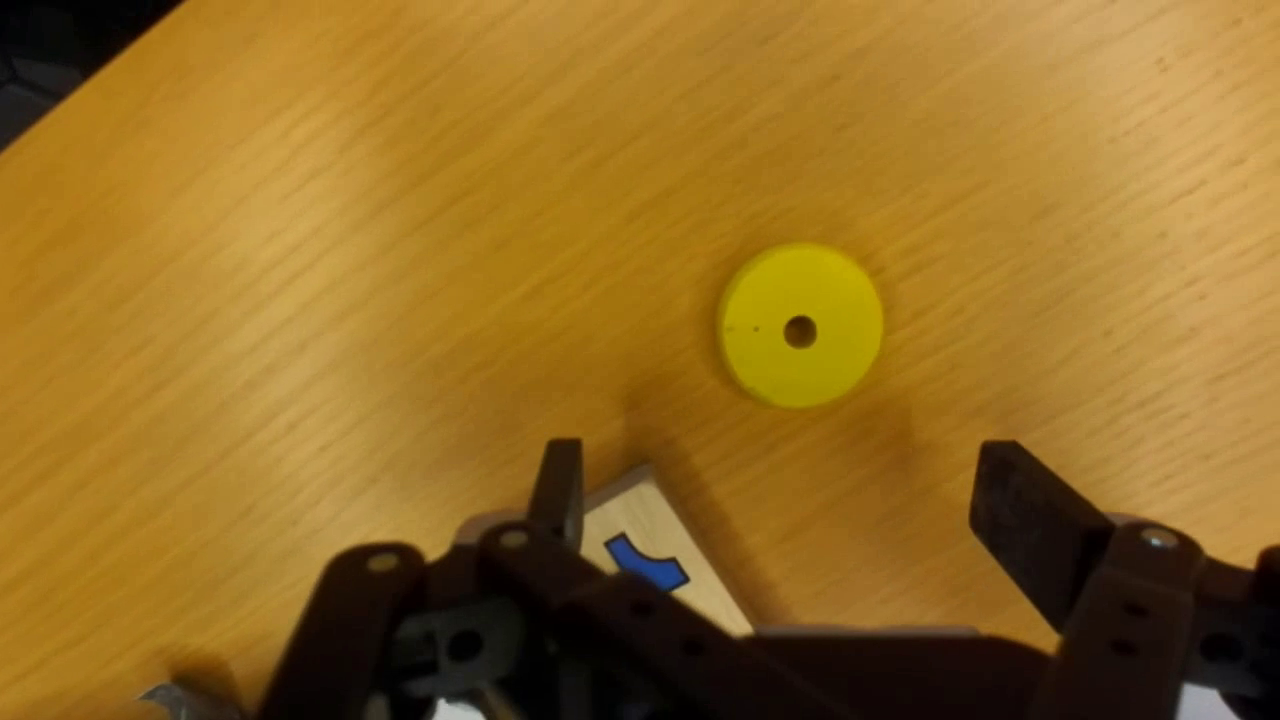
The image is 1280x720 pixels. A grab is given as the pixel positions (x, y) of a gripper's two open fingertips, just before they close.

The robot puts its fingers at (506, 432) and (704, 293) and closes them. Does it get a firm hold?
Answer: No

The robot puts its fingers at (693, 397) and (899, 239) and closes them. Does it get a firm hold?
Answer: Yes

